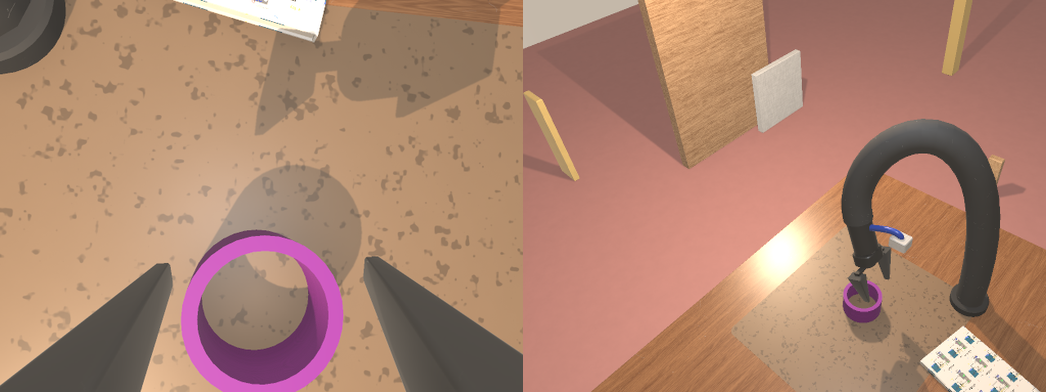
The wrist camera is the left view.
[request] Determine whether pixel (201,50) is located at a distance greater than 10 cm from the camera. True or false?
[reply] true
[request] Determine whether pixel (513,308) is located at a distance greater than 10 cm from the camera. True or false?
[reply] true
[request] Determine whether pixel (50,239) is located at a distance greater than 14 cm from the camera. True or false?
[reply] true
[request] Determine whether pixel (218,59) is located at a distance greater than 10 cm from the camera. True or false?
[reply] true
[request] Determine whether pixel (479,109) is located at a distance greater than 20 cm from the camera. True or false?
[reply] true
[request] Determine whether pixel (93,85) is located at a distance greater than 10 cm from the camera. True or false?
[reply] true
